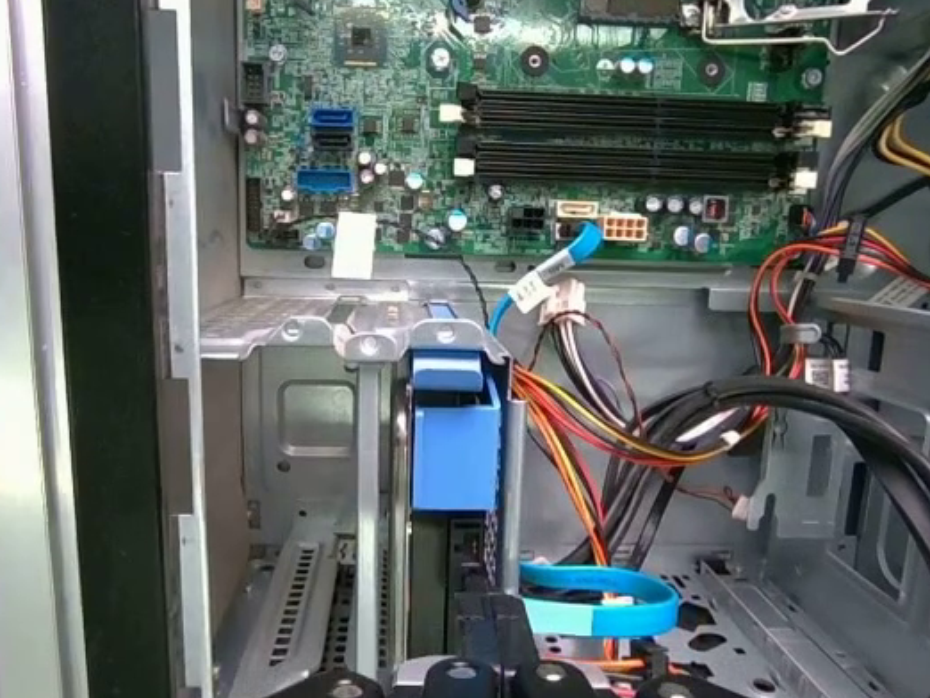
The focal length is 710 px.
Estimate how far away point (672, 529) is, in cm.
34.8
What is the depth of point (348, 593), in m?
0.282
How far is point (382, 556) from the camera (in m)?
0.184
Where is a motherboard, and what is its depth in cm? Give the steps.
Position in the image: (494, 88)
Edge pixels: (241, 93), (820, 93)
Span in the image = 820 - 241 = 579 px
Actual span ≈ 24.3 cm
Depth = focal length × actual span / span in the image = 710 × 24.3 / 579 = 29.8 cm
